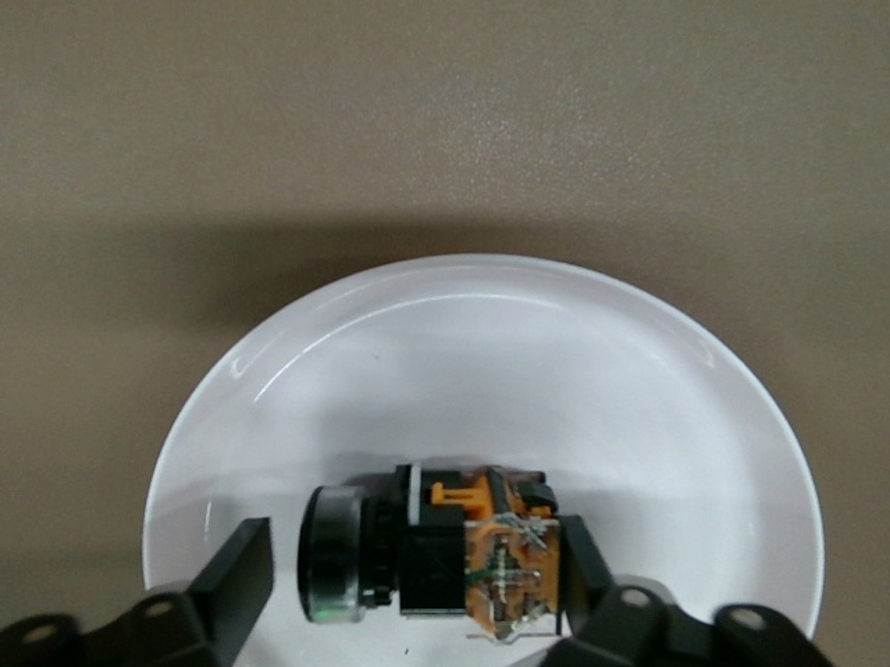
Please report the distance between the fingertips and the plate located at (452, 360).
[1] 3 cm
[2] 6 cm
2
